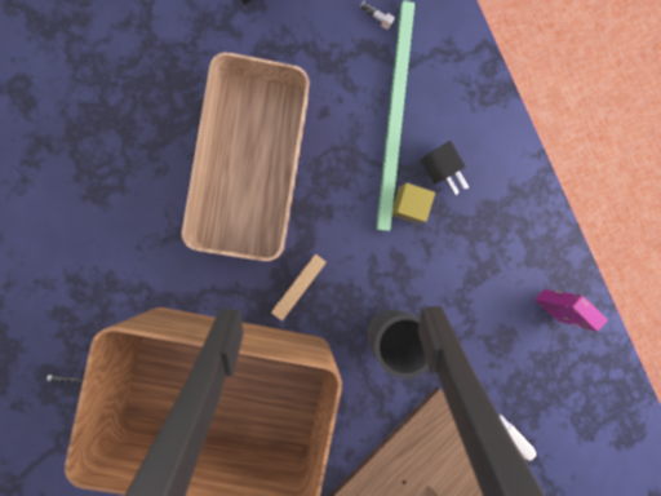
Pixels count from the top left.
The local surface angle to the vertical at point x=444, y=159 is 89°.
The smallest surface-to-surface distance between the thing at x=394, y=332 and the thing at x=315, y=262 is 3in.
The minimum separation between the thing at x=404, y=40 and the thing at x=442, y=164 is 1in.
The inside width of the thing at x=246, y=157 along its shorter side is 3in.
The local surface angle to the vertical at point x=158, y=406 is 90°.
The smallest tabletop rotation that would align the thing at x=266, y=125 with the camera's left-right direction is 81°.
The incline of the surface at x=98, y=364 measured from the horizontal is 90°.
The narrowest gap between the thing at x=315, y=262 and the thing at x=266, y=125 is 1in.
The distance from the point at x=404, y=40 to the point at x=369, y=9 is 2in.
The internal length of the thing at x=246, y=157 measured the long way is 7in.
